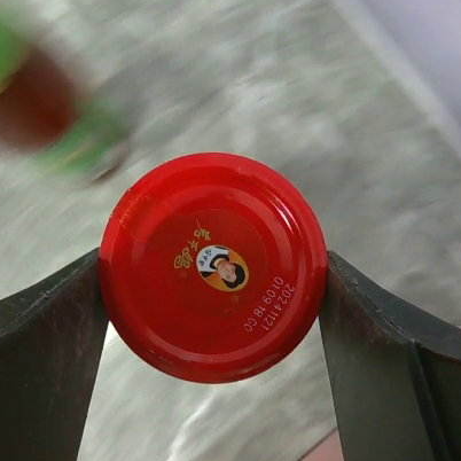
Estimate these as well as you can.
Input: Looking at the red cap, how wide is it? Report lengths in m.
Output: 0.064 m
